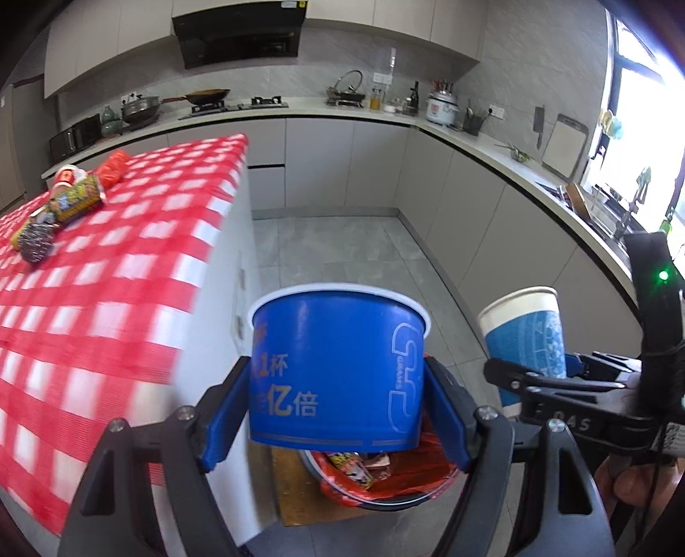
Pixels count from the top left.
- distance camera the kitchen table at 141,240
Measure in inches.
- The kitchen table at 141,240 sits about 7.7 in away.
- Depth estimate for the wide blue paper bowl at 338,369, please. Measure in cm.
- Maybe 7.6 cm.
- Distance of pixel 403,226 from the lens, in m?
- 1.957 m.
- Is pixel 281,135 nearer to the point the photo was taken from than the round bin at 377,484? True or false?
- False.
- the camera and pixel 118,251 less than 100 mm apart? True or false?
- False.
